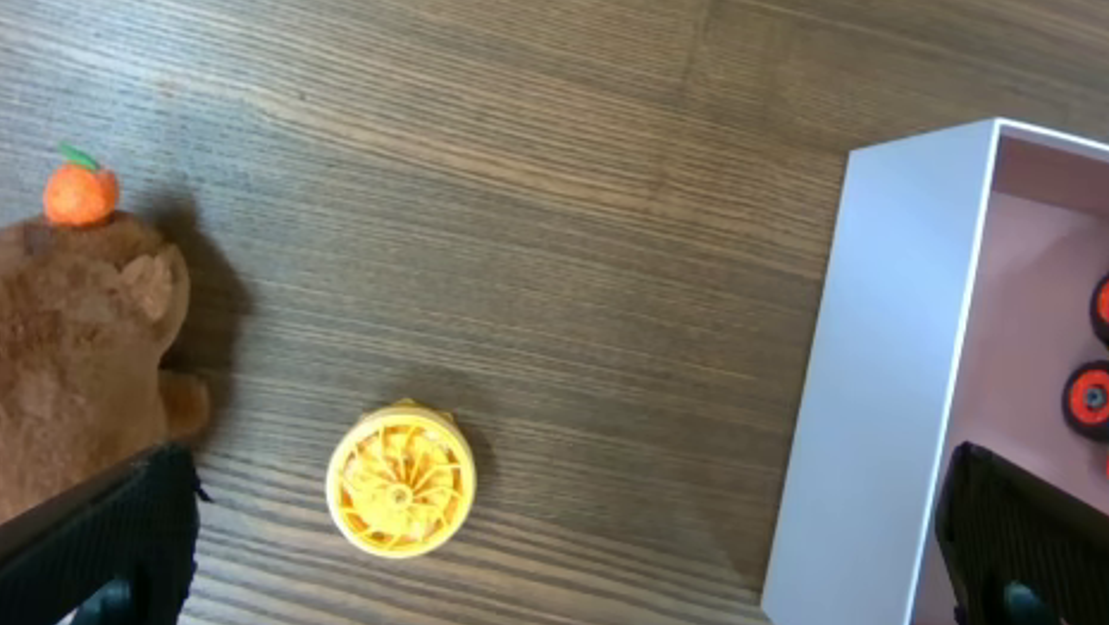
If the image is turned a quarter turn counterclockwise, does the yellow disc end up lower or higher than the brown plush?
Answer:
Higher.
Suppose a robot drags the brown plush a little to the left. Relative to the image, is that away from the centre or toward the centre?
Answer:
Away from the centre.
